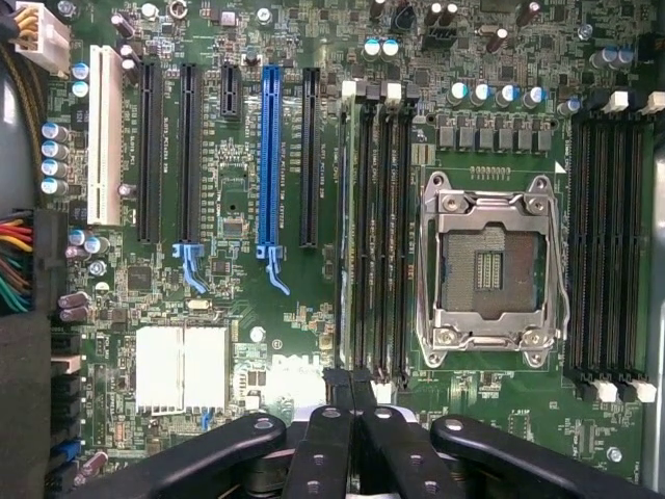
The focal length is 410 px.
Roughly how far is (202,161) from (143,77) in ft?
0.160

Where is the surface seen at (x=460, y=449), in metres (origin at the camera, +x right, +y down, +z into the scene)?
(0.030, 0.045, 0.094)

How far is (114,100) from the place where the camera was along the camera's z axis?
0.203 meters

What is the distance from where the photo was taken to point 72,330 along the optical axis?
212 millimetres

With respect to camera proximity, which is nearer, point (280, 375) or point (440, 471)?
point (440, 471)

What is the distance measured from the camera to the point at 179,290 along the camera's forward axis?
214mm

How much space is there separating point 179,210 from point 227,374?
8.7 centimetres

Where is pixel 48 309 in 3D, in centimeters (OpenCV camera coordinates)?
(-13.7, 2.7, 19.6)

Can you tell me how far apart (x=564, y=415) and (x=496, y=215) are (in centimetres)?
11.7

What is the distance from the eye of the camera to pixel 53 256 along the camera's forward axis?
0.649 ft

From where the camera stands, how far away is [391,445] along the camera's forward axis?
0.300ft

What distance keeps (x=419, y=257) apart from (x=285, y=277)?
0.071m

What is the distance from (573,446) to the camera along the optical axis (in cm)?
22.3

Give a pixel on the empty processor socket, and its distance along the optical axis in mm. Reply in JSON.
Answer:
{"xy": [489, 268], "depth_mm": 217}

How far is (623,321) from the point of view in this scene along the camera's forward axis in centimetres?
22.0

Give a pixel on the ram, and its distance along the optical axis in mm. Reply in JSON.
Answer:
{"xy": [343, 238], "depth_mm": 209}

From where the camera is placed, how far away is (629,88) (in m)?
0.221

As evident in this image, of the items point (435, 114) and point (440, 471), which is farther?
point (435, 114)
